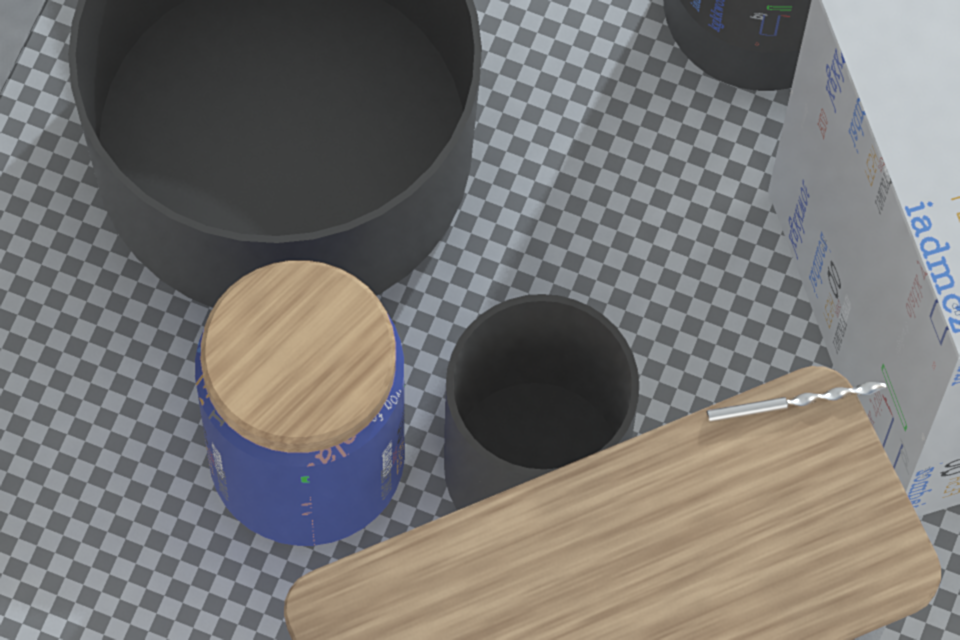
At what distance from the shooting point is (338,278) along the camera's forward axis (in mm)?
1473

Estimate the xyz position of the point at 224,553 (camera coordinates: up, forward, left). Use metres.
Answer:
(-0.097, 1.569, 0.107)

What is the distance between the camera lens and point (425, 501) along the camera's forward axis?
1.579 metres

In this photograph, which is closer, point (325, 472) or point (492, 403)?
point (325, 472)

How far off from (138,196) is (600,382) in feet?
0.676

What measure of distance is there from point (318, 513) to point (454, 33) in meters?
0.223

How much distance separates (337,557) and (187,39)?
0.245 m

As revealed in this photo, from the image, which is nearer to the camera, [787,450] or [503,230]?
[787,450]

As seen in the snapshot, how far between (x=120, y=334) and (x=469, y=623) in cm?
34.8

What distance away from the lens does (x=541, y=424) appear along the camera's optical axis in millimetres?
1587

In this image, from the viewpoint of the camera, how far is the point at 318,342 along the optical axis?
1.463 m

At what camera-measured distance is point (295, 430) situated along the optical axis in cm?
145.1

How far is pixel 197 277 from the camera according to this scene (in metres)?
1.577

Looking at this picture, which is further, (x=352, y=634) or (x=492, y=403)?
(x=492, y=403)

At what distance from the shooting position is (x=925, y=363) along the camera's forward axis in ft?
4.723

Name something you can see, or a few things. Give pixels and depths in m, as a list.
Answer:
- mug (534, 394): 1.592 m

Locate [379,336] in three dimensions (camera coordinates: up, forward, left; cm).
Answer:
(-0.6, 146.5, 3.9)

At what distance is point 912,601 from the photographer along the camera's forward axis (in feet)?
4.297
